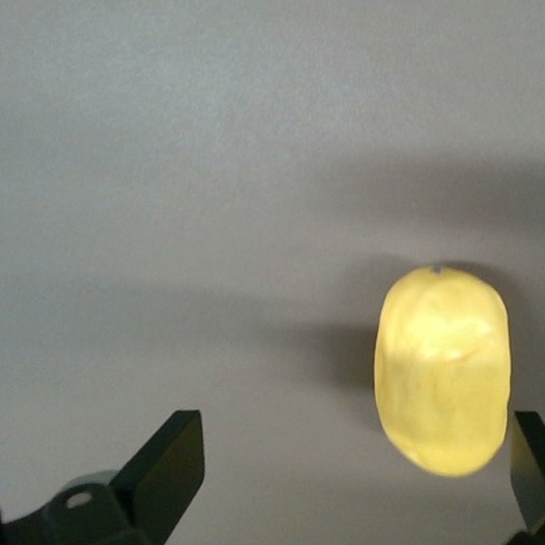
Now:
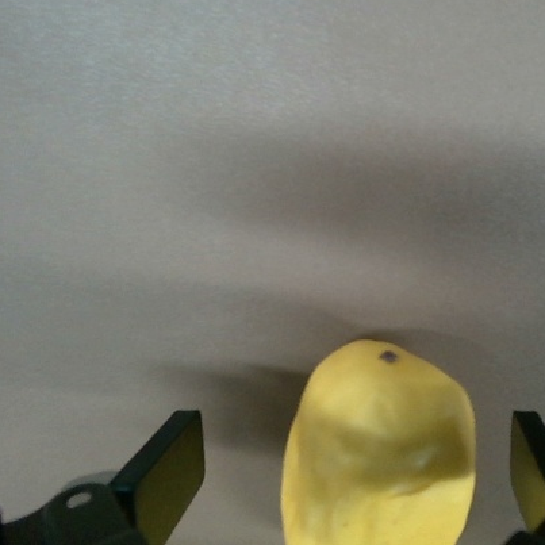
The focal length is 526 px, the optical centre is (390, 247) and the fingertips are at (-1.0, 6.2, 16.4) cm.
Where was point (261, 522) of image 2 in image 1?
[369, 431]
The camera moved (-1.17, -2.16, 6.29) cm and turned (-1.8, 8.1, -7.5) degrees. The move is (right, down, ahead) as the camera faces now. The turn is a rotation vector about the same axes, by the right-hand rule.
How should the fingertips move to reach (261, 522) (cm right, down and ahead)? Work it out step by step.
In image 1: (369, 431)
Lens distortion: small
Without the rotation = (369, 431) rotated by (1.8, -8.1, 7.5) degrees = (271, 407)
Shift in y = 407 - 522 = -115 px
Pixels from centre = 407 - 247 = 160 px
Depth = (focal length · move down - pixels from centre · move ahead) / shift = (526 · (-2.16) - 160 · 6.29) / (-115) = (-1136.16 - 1006.4) / (-115) = -2142.56 / (-115) = 18.6 cm
Right of the camera = (x - centre x) · depth / focal length = (261 - 390) · 18.6 / 526 = -4.6 cm
Down from the camera = (y - centre y) · depth / focal length = (522 - 247) · 18.6 / 526 = 9.7 cm
From the fingertips = (right, down, depth) - fingertips = (-4.6, 9.7, 18.6) - (-1.0, 6.2, 16.4) = (-3.6, 3.5, 2.2) cm
Would closing now pinch that exact spot? no
